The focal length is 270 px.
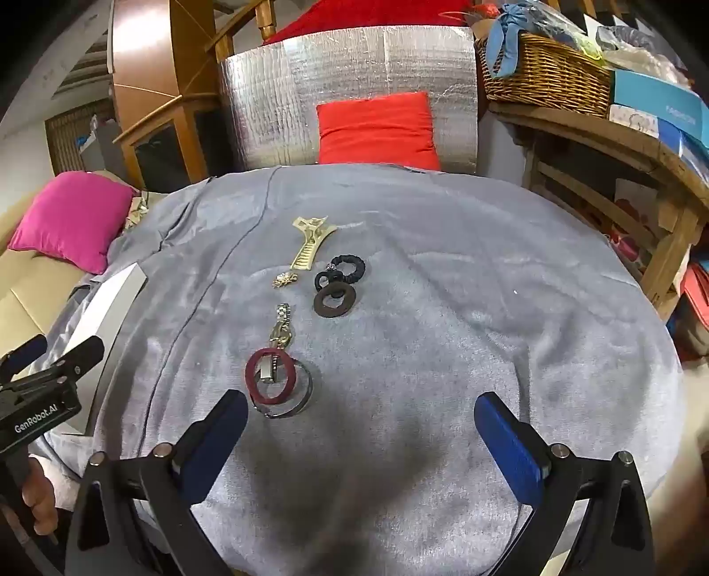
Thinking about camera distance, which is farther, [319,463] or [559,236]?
[559,236]

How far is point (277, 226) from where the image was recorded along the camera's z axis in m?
0.513

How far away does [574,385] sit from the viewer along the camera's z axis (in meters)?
0.182

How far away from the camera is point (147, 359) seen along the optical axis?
273mm

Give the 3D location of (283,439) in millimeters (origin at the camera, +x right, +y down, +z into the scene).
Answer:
(-61, 103, 197)

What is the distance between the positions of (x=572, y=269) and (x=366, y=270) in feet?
0.995

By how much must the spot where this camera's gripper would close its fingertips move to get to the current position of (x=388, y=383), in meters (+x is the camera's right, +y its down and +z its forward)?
(0.024, 0.023, 0.096)

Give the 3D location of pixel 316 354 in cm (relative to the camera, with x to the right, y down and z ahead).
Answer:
(-4.1, 4.0, 25.8)

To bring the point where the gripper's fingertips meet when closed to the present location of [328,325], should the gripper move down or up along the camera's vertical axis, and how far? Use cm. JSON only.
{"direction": "up", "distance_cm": 2.3}

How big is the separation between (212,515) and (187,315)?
27.3 cm

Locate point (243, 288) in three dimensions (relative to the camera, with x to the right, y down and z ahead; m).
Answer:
(-0.164, -0.034, 0.365)

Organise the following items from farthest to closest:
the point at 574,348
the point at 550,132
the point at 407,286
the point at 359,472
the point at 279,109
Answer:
the point at 279,109 → the point at 550,132 → the point at 407,286 → the point at 574,348 → the point at 359,472

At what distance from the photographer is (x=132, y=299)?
0.372 m

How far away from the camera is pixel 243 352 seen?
0.270 meters

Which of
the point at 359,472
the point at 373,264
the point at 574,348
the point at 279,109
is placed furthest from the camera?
the point at 279,109

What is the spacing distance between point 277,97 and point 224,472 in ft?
3.825

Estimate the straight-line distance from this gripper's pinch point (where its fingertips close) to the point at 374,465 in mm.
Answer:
90

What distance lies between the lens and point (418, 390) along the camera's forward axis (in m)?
0.215

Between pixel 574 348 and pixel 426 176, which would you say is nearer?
pixel 574 348

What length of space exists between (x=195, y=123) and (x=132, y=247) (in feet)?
1.854

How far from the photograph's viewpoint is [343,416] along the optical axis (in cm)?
20.8

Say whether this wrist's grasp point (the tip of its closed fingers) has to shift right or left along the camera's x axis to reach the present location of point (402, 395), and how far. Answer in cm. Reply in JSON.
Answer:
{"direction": "right", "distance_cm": 3.4}

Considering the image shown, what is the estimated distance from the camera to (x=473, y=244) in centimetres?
37.3

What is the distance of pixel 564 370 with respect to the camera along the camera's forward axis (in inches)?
7.66

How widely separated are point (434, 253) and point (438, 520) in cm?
31.6

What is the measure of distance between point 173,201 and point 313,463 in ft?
2.643
